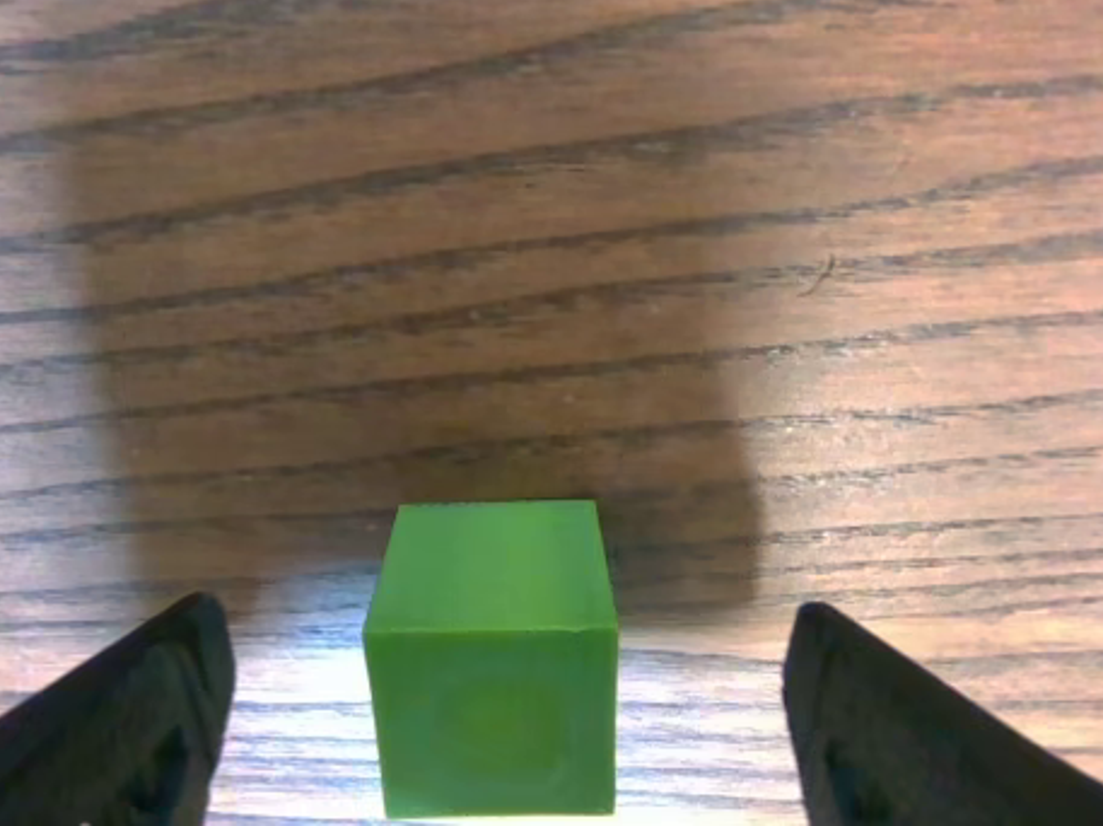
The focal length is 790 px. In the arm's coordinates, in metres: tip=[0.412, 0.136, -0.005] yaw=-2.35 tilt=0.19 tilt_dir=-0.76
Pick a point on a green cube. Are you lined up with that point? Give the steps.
Green cube: at (488, 658)
Going straight down, the gripper lands at: (505, 642)
Error right in the picture ~ -0.001 m
Error up in the picture ~ 0.010 m (measured in the arm's xy plane; from this camera angle, the point appears below the landing spot)
Picture right, in the arm's axes = (cos(yaw), sin(yaw)) = (cos(-2.35), sin(-2.35)) = (-0.703, -0.711)
Picture up, in the arm's axes = (-sin(yaw), cos(yaw)) = (0.711, -0.703)
Move = error right * picture right + error up * picture up = -0.001 * (-0.703, -0.711) + 0.010 * (0.711, -0.703) = (0.008, -0.006) m
Goal = tip + move = (0.412, 0.136) + (0.008, -0.006) = (0.420, 0.130) m
Distance to move = sqrt(0.008**2 + (-0.006)**2) = 0.010 m
Lined up (within 0.02 m)? 0.010 < 0.02, so yes
